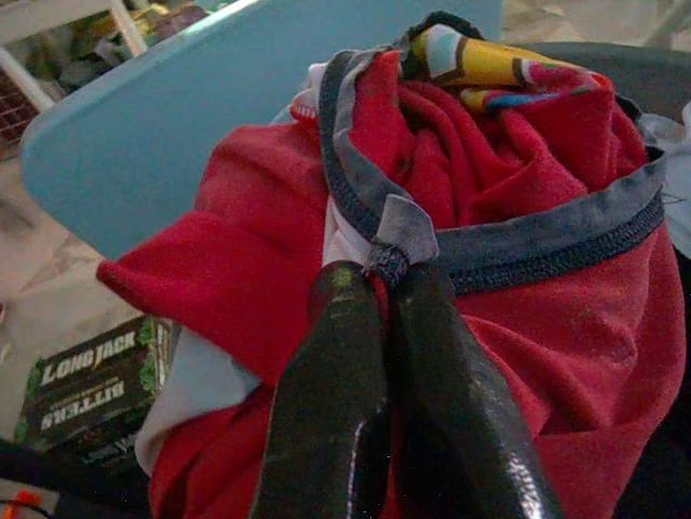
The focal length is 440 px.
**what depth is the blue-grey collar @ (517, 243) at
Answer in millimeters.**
Roughly 114 mm

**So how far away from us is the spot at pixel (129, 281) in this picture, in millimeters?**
Roughly 135 mm

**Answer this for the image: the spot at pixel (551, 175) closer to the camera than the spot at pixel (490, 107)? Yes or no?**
Yes

